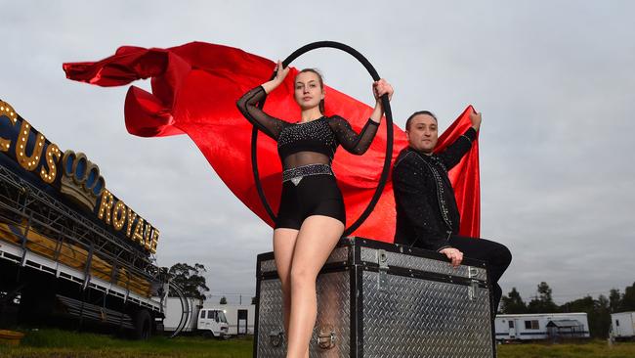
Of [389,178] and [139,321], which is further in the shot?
[139,321]

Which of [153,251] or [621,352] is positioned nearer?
[621,352]

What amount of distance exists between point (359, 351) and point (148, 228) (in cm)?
2298

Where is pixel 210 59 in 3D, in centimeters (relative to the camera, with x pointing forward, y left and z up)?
(628, 129, 145)

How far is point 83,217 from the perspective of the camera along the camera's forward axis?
16000 mm

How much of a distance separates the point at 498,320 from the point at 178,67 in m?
47.5

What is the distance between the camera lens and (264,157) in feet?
18.6

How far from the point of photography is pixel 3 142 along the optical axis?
11.6 meters

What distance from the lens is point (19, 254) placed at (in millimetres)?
10188

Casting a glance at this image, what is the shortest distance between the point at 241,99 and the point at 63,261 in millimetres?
10644

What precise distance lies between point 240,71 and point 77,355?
6.27 m

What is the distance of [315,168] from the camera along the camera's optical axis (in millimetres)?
2967

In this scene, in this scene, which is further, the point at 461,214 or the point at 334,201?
the point at 461,214

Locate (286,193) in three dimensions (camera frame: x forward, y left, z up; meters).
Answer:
(3.01, 0.18, -0.08)

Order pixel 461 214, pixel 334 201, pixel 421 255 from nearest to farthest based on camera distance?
1. pixel 334 201
2. pixel 421 255
3. pixel 461 214

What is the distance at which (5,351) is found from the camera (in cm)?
852

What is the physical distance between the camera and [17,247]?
10.1 meters

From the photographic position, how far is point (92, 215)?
18.0 metres

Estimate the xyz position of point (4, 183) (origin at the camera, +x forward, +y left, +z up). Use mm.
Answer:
(11344, 6834, -96)

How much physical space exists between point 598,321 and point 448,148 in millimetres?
83885

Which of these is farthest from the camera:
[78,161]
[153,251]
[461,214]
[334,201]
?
[153,251]

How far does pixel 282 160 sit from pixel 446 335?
1.68 meters

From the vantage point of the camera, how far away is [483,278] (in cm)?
395
